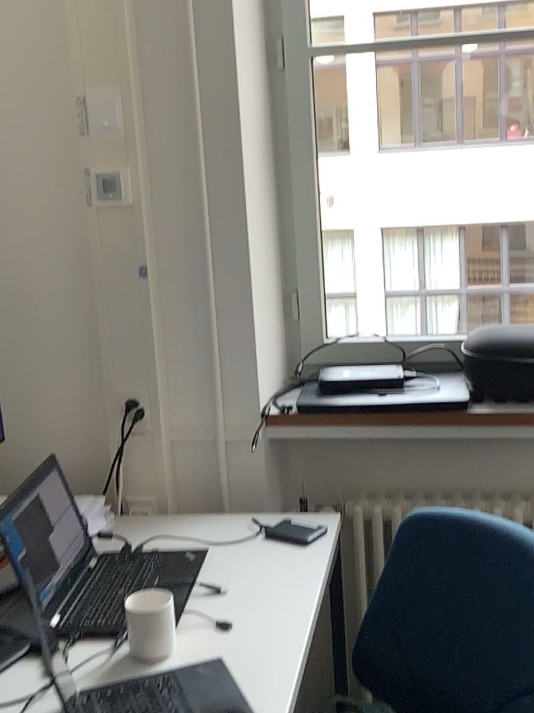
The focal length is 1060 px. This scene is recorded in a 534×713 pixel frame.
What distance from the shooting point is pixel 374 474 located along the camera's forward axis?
2.52 meters

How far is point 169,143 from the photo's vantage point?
7.57 feet

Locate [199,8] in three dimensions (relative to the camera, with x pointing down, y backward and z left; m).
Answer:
(-0.74, -2.25, 0.14)

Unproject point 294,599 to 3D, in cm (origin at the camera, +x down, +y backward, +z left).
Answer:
(43, -192, -5)

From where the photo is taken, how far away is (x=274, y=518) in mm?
2371

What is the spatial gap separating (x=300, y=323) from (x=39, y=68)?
2.82 feet

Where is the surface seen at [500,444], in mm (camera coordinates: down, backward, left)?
(201, -2446, -538)

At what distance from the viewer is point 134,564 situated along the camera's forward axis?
2.04 meters

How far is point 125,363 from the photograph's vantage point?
245cm

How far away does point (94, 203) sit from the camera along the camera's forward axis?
235cm

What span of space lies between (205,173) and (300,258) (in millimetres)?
400

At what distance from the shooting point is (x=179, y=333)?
241 cm

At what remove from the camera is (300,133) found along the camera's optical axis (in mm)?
2535

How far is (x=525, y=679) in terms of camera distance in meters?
1.67

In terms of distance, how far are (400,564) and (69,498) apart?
81 centimetres
